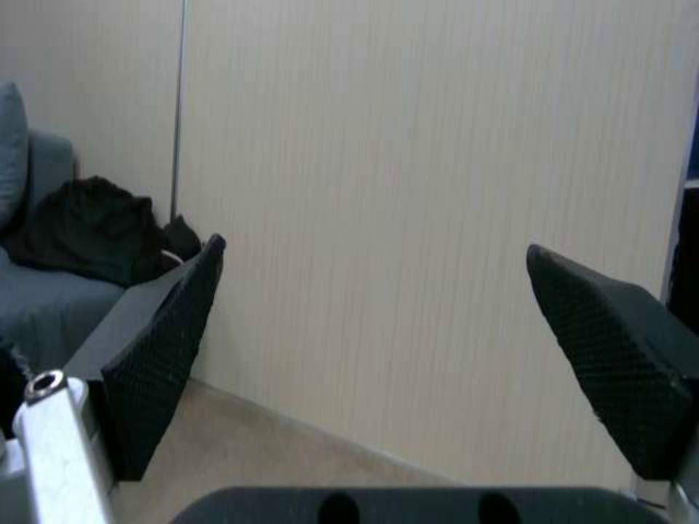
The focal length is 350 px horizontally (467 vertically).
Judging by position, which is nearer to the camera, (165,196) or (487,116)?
(487,116)

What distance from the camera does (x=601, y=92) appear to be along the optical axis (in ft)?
2.546

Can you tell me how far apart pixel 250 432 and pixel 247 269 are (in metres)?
0.351

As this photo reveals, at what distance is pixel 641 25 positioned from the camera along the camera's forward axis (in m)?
0.745

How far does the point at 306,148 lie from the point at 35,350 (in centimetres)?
68.2

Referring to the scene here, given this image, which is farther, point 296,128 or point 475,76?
point 296,128

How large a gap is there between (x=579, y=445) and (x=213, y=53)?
1.263m

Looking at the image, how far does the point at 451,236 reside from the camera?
2.932 ft

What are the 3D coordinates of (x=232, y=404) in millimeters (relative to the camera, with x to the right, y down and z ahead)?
(-360, 319, 1083)

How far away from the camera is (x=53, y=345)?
70.5 centimetres

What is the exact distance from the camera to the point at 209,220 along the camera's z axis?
1114 millimetres

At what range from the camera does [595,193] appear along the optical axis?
0.792 meters

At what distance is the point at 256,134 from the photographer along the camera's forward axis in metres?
1.044

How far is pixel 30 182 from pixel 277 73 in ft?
2.806

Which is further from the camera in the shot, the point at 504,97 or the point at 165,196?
the point at 165,196

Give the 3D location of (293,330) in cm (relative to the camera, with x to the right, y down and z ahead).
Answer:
(-16.8, 14.7, 104.7)

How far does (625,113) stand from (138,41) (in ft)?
4.499

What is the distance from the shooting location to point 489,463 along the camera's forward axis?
0.900 m

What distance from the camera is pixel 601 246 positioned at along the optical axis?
795 mm

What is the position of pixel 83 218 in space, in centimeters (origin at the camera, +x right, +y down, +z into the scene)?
(-77.4, -9.9, 102.3)

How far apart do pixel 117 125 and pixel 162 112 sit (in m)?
0.191
